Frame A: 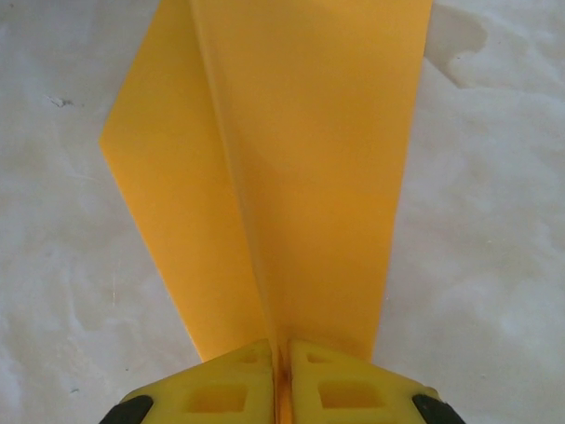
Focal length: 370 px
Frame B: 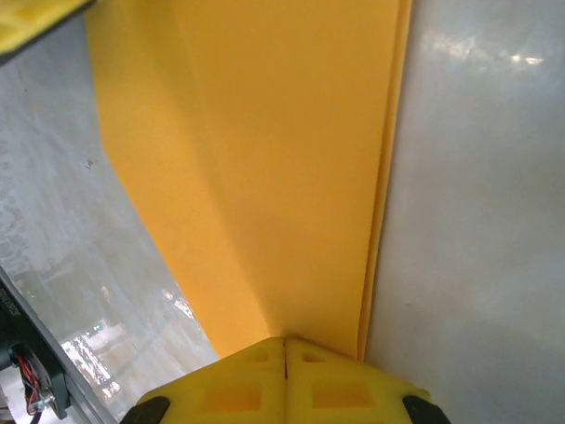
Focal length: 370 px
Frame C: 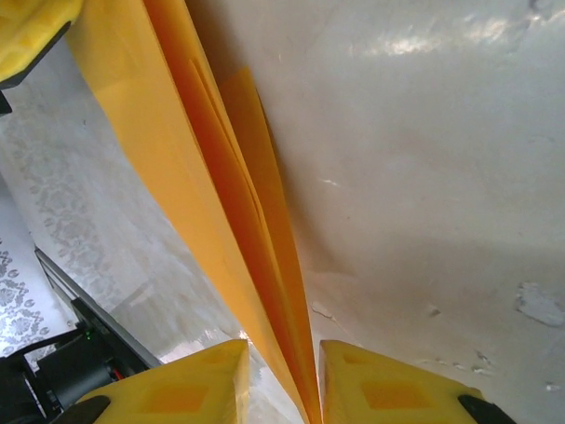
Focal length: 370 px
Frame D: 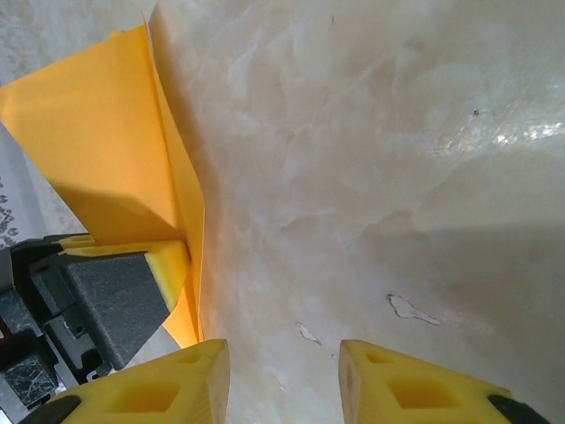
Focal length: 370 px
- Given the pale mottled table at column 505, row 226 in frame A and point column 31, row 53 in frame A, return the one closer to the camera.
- the pale mottled table at column 505, row 226 in frame A
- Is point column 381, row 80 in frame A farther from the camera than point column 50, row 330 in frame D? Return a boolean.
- false
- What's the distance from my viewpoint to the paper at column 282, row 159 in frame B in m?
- 0.072 metres
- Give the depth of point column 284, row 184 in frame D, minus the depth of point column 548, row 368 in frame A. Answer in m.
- 0.048 metres
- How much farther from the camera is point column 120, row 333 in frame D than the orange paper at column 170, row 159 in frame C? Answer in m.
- 0.046 metres
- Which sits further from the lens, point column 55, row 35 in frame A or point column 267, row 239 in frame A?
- point column 55, row 35 in frame A
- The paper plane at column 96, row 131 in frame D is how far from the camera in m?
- 0.174 metres
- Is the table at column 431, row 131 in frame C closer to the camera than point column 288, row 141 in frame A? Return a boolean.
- true
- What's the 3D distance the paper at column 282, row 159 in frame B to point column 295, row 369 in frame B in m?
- 0.042 metres
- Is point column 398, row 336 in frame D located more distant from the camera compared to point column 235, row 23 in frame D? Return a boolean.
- false
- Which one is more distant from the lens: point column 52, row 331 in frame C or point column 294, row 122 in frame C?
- point column 52, row 331 in frame C
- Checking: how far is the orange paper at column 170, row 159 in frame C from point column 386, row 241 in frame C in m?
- 0.077 metres
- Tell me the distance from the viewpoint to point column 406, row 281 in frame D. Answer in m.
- 0.109 metres
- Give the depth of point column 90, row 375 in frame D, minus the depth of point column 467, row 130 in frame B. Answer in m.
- 0.113 metres
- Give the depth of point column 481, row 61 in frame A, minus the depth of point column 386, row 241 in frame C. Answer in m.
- 0.042 metres
